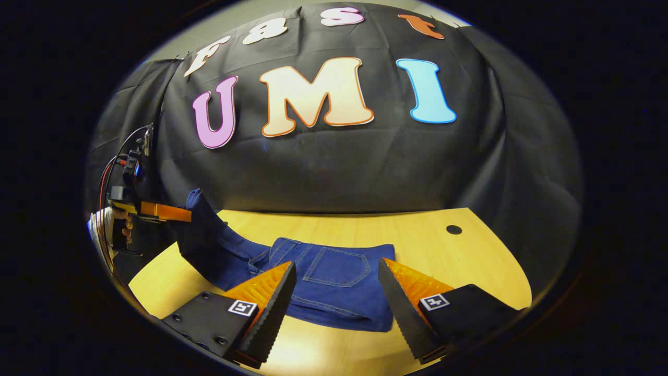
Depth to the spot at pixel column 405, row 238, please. Approx. 43.7 cm
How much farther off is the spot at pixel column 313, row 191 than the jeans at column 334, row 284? Approx. 32.2 cm
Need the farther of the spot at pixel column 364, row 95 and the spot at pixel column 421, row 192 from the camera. The spot at pixel column 421, row 192
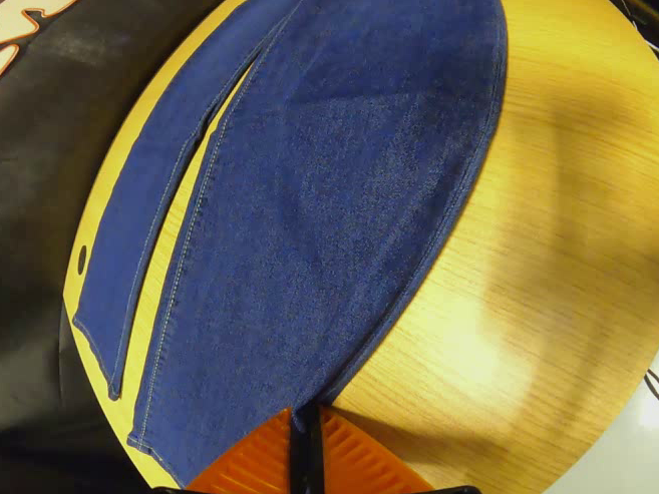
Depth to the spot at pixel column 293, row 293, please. Approx. 14.8 cm
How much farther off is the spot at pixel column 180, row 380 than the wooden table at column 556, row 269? Approx. 10.0 cm
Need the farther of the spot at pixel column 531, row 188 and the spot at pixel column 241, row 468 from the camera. The spot at pixel column 531, row 188
